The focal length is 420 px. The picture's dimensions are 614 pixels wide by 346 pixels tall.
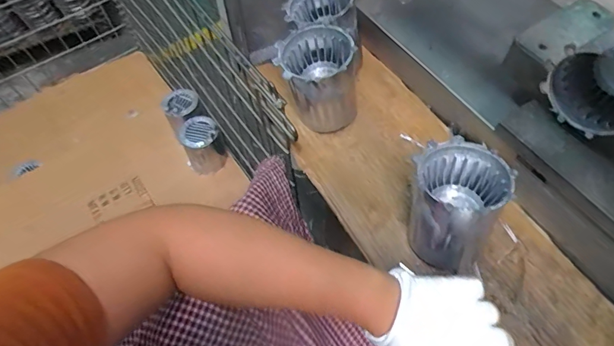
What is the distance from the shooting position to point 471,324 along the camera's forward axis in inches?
15.32

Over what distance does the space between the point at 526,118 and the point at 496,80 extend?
0.11 metres

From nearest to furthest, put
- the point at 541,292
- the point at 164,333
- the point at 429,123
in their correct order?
the point at 164,333 → the point at 541,292 → the point at 429,123

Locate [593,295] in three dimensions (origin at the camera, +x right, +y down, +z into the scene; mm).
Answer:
(323, 138, 471)

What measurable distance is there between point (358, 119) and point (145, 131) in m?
0.76

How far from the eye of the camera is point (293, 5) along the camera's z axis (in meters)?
0.60

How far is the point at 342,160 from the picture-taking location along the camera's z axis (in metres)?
0.57

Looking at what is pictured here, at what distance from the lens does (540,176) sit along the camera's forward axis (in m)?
0.47

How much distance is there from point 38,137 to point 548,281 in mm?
1489

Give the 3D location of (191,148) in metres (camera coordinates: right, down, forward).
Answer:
(-0.256, -0.055, 0.928)

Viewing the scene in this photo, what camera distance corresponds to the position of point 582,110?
459 mm

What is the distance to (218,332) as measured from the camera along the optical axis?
412 millimetres

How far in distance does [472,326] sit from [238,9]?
19.65 inches

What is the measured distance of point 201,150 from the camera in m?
0.94

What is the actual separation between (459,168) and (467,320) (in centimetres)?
16.5

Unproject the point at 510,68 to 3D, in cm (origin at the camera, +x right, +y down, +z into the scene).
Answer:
(24.4, -12.5, 50.0)

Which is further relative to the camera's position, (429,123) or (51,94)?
(51,94)

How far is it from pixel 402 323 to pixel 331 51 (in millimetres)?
356

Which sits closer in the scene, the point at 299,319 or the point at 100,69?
the point at 299,319

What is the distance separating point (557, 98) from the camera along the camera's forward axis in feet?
1.50

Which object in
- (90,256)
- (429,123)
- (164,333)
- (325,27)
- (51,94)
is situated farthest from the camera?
(51,94)

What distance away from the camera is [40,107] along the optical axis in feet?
4.50

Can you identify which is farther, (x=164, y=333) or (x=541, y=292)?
(x=541, y=292)
